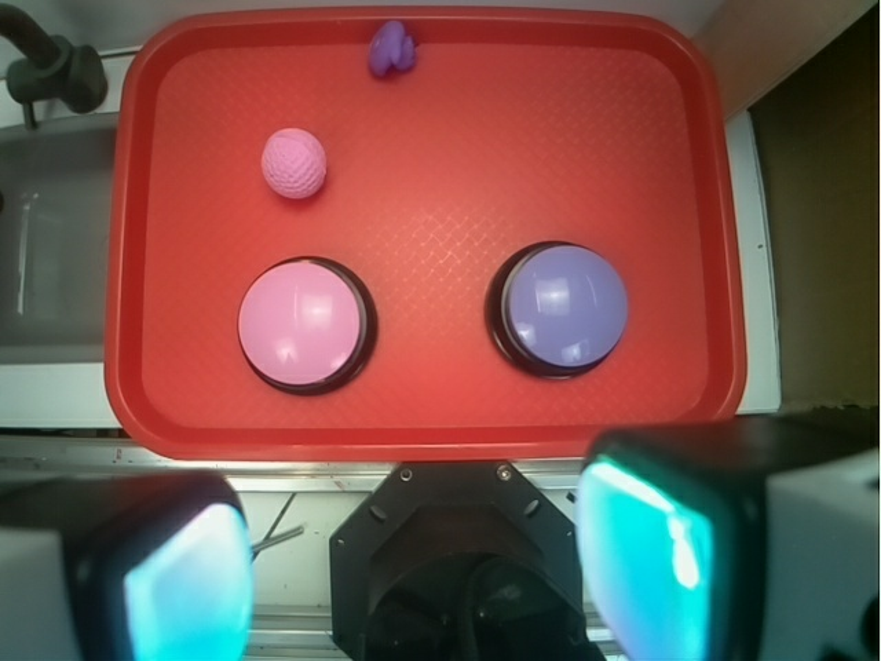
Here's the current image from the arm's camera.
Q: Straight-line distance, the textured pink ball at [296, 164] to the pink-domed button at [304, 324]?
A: Taking depth into account, the textured pink ball at [296, 164] and the pink-domed button at [304, 324] are 10.1 cm apart.
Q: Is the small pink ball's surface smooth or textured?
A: Textured
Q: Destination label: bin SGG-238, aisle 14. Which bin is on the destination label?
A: The label gives bin SGG-238.
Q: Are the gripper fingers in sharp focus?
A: No, the gripper fingers at the bottom are blurry.
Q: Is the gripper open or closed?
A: Wide open
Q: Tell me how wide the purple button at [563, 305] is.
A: A gripper closing on the purple button at [563, 305] needs an opening of about 7.7 cm.
